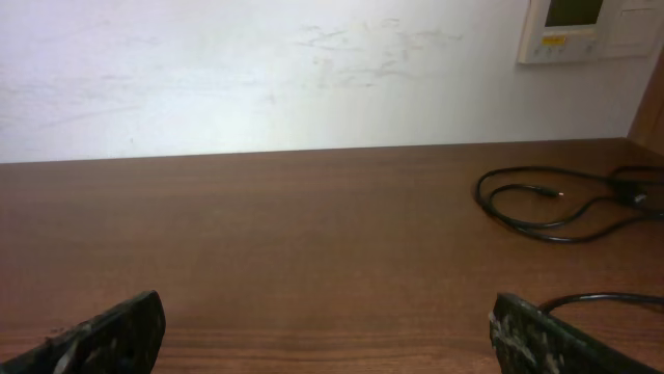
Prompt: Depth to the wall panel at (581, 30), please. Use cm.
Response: roughly 54.6 cm

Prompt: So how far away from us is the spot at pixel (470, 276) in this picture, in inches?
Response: roughly 13.2 in

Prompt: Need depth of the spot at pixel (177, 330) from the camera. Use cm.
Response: roughly 29.1 cm

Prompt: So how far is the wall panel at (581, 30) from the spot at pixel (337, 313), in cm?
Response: roughly 60.0 cm

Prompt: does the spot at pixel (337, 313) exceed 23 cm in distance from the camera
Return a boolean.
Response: true

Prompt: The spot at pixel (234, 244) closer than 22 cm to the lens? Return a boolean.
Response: false

